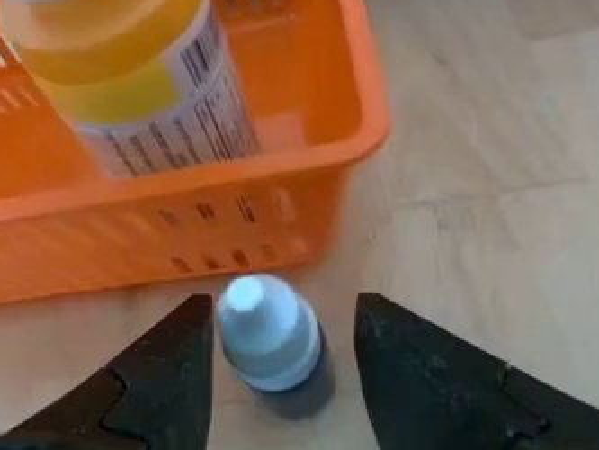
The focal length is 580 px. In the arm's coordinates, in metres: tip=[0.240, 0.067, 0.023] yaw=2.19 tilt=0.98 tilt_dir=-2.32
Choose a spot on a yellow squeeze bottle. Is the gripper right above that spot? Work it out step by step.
Yellow squeeze bottle: at (112, 24)
Spot straight below the gripper: (281, 315)
Gap right in the picture ≈ -0.012 m
Gap up in the picture ≈ 0.025 m
Picture right, in the arm's axes = (cos(yaw), sin(yaw)) = (cos(2.19), sin(2.19)) = (-0.580, 0.814)
Picture up, in the arm's axes = (-sin(yaw), cos(yaw)) = (-0.814, -0.580)
Move = gap right × picture right + gap up × picture up = -0.012 × (-0.580, 0.814) + 0.025 × (-0.814, -0.580) = (-0.013, -0.024) m
Target = tip + move = (0.240, 0.067) + (-0.013, -0.024) = (0.227, 0.043) m
Distance to move = √((-0.013)² + (-0.024)²) = 0.027 m
Lined up (within 0.02 m)? 0.027 ≥ 0.02, so no
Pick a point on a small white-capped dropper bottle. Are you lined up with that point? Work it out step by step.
Small white-capped dropper bottle: at (267, 337)
Spot straight below the gripper: (281, 315)
Gap right in the picture ≈ 0.000 m
Gap up in the picture ≈ -0.010 m
Picture right, in the arm's axes = (cos(yaw), sin(yaw)) = (cos(2.19), sin(2.19)) = (-0.580, 0.814)
Picture up, in the arm's axes = (-sin(yaw), cos(yaw)) = (-0.814, -0.580)
Move = gap right × picture right + gap up × picture up = 0.000 × (-0.580, 0.814) + (-0.010) × (-0.814, -0.580) = (0.008, 0.006) m
Target = tip + move = (0.240, 0.067) + (0.008, 0.006) = (0.248, 0.073) m
Distance to move = √(0.008² + 0.006²) = 0.010 m
Lined up (within 0.02 m)? 0.010 < 0.02, so yes
